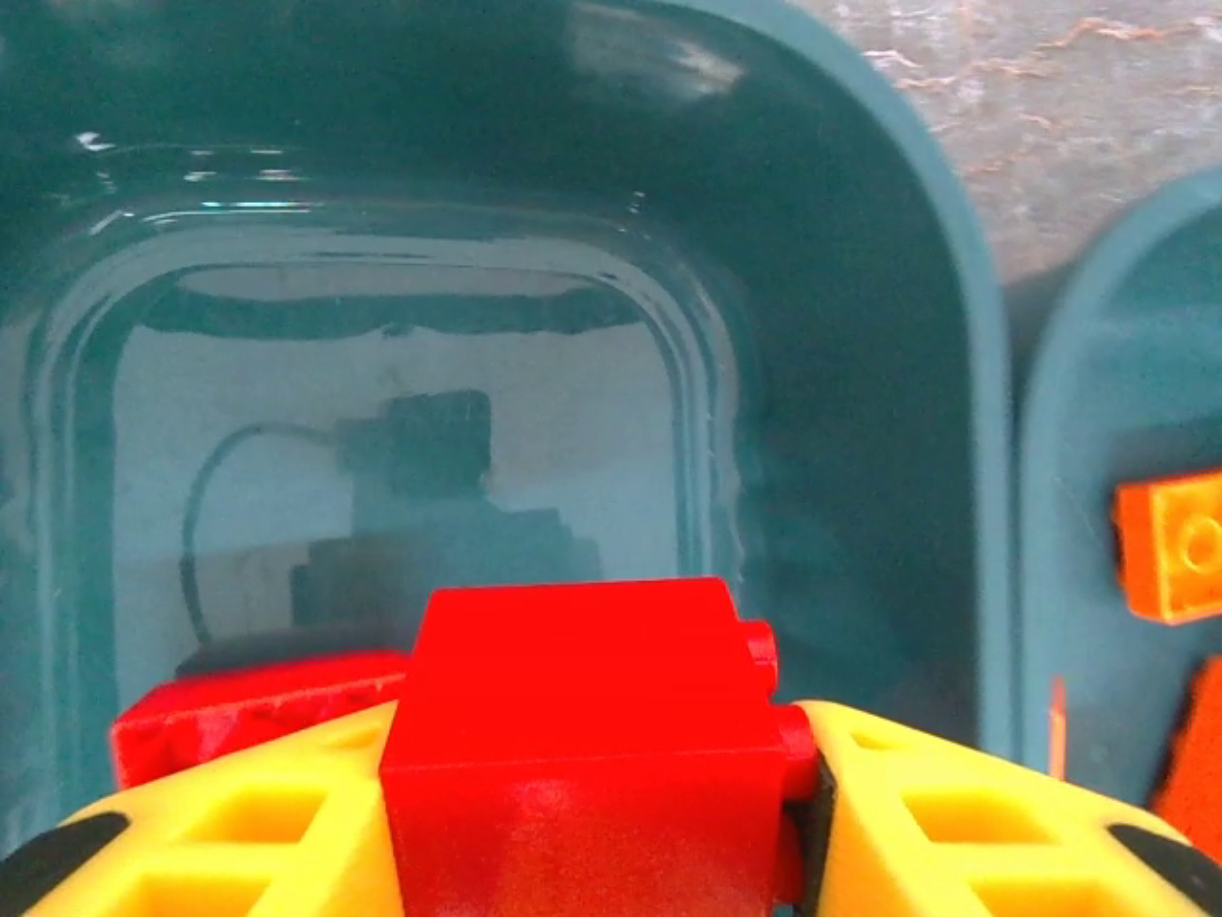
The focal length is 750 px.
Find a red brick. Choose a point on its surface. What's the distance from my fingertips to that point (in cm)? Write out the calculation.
Where the fingertips would meet: at (611, 738), depth ~ 9.4 cm
Red brick: at (573, 736), depth ~ 7.2 cm
Ahead = object depth - fingertip depth = 7.2 - 9.4 = -2.2 cm
Right of the fingertips ~ -0.4 cm
Down from the fingertips ~ -0.8 cm
Total distance = sqrt(ahead**2 + right**2 + down**2) = sqrt((-2.2)**2 + (-0.4)**2 + (-0.8)**2) = 2.4 cm
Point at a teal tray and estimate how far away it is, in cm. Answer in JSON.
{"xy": [858, 383], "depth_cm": 12.4}
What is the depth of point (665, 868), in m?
0.07
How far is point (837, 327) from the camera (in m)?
0.12
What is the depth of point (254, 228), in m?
0.13
